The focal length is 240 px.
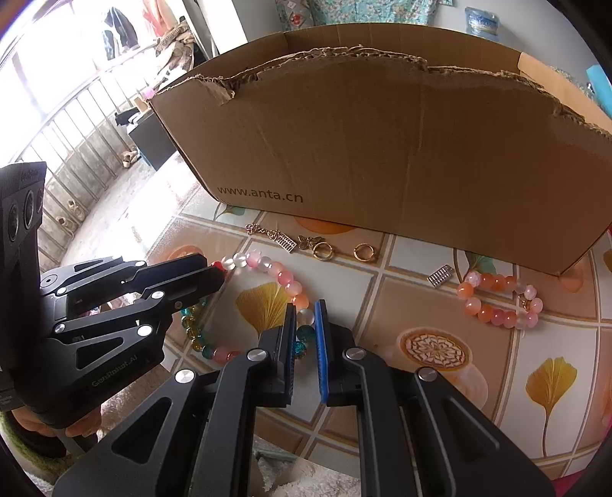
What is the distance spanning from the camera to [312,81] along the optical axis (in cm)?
7.4

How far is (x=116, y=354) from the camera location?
2.56 inches

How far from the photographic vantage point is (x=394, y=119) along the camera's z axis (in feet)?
0.252

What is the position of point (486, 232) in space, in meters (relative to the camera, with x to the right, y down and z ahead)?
(0.104, -0.011, 0.104)

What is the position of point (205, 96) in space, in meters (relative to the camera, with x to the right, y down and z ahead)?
(-0.051, -0.082, 0.095)

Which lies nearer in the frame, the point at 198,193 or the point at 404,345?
the point at 404,345

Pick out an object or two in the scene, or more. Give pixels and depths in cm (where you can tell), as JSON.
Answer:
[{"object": "orange-pink bead bracelet", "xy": [497, 302]}, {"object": "torn cardboard box", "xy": [383, 134], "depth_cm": 8.6}, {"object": "small silver charm", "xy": [440, 274], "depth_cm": 12.3}]

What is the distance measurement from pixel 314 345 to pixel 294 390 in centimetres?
2.7

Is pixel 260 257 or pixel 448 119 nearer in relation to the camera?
pixel 448 119

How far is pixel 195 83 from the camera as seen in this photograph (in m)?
0.088

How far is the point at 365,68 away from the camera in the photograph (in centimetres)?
6.2

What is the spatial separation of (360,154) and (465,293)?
0.094 meters

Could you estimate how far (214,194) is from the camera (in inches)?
7.38

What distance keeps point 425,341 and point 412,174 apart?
8.6 cm

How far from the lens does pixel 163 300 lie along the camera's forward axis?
105 millimetres

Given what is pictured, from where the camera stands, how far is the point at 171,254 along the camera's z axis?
183 millimetres

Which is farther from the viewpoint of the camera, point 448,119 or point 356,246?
point 356,246

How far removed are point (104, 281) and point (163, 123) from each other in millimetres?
113
